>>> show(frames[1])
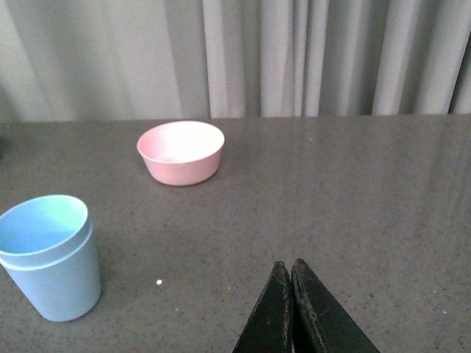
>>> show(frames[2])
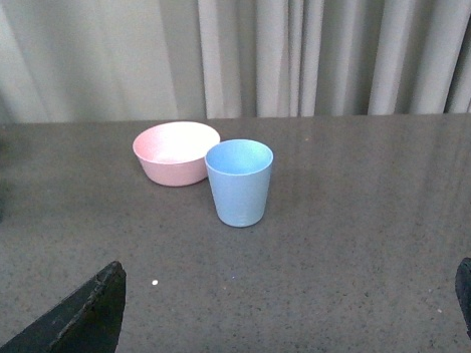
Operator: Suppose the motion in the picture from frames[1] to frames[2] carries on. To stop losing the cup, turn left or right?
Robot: right
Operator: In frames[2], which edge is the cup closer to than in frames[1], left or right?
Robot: right
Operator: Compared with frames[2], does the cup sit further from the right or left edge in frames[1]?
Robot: right
